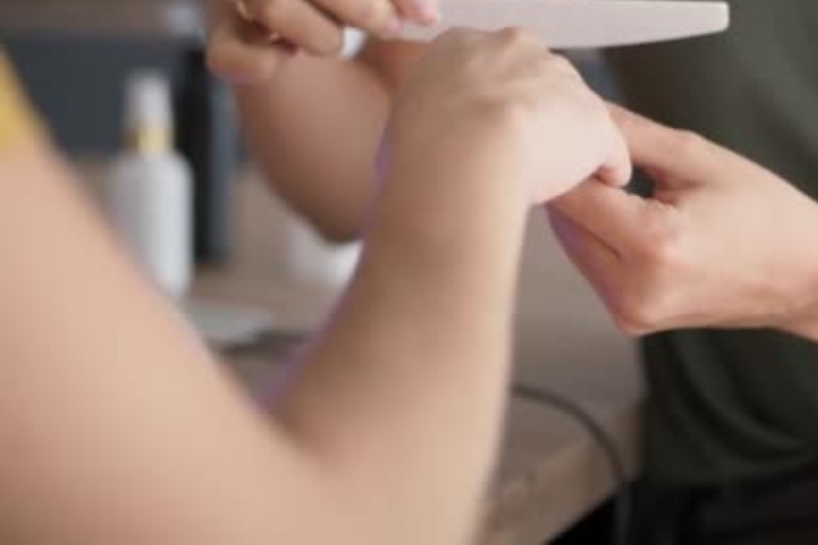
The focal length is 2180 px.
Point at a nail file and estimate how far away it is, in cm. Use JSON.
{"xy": [575, 17], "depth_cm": 98.9}
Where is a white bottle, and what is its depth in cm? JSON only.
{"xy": [152, 188], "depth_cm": 137.2}
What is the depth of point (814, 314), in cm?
101.5
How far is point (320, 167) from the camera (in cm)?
119.8
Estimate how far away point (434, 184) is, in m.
0.772
